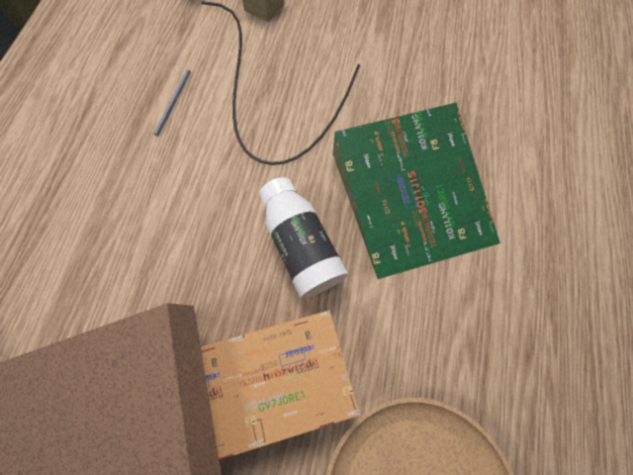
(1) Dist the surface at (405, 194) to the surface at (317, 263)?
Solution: 11.0 centimeters
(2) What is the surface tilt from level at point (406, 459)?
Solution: 0 deg
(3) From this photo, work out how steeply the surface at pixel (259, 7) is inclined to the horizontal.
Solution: 90 deg
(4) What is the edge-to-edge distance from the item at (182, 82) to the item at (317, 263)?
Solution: 13.2 centimeters
